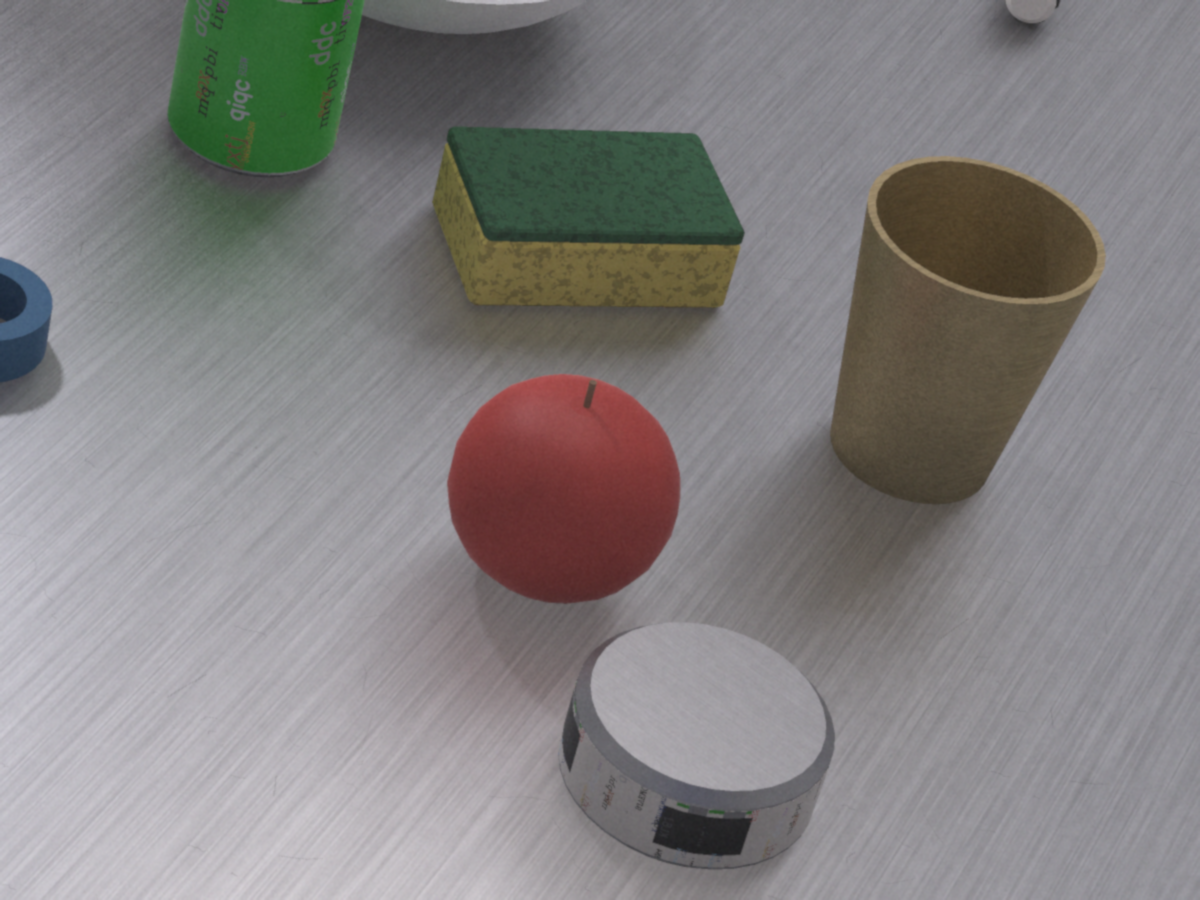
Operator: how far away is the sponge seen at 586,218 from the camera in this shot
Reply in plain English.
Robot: The distance from the camera to the sponge seen at 586,218 is 1.32 m.
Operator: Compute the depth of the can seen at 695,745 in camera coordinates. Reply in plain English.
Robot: The distance from the camera to the can seen at 695,745 is 1.11 m.
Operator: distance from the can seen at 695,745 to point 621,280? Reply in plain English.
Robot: The segment joining the can seen at 695,745 and point 621,280 has a length of 0.27 m.
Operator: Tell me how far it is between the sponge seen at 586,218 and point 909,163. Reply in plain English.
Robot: The real-world distance between the sponge seen at 586,218 and point 909,163 is approximately 0.13 m.
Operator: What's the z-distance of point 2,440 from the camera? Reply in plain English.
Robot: Seen from the camera, point 2,440 lies at a depth of 1.21 m.
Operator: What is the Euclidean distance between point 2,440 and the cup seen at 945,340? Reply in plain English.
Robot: Point 2,440 and the cup seen at 945,340 sit about 0.33 m from each other.
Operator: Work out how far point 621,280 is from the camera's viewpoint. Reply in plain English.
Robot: From the lens, point 621,280 is about 1.34 m away.
